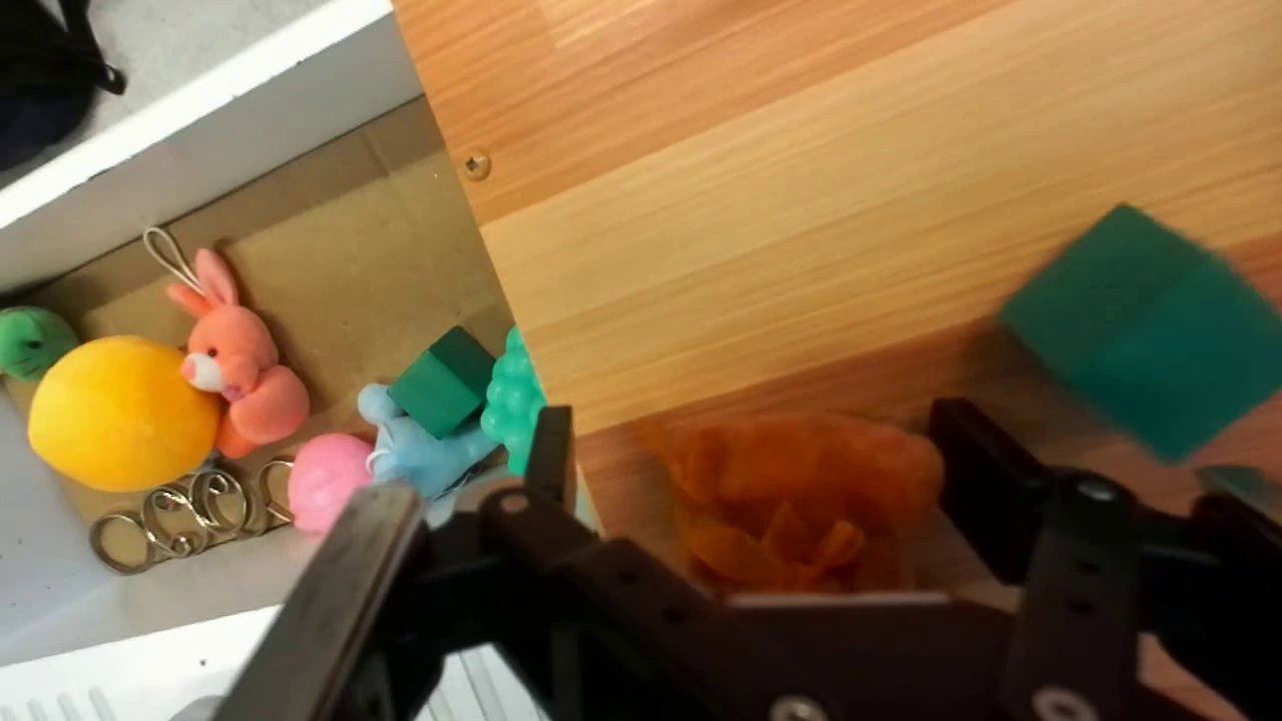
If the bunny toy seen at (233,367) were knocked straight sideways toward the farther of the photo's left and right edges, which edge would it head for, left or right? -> right
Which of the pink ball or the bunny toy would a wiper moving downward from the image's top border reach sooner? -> the bunny toy
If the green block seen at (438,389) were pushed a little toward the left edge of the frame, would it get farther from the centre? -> yes
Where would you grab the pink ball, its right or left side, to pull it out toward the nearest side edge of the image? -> left
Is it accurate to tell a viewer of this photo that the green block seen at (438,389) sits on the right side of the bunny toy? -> yes
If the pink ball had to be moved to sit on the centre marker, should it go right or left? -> right
